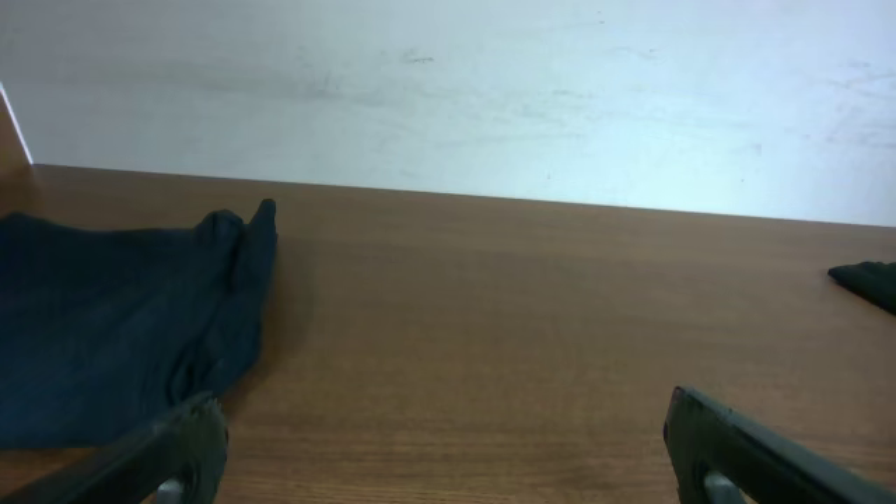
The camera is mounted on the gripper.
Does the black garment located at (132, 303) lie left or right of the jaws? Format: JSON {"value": "left"}
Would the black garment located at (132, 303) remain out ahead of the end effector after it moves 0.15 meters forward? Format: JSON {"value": true}
